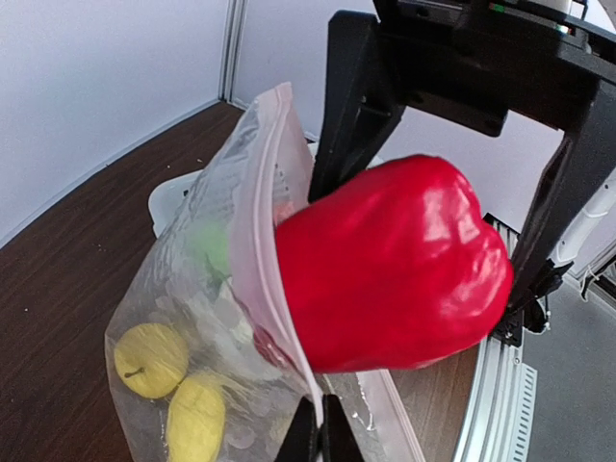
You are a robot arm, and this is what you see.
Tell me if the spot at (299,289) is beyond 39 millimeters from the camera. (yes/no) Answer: Yes.
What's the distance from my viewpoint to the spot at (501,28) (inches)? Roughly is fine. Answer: 3
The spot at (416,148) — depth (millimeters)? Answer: 656
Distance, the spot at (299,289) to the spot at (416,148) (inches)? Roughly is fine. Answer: 25
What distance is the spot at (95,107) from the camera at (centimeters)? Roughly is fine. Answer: 44
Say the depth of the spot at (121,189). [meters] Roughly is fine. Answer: 0.47
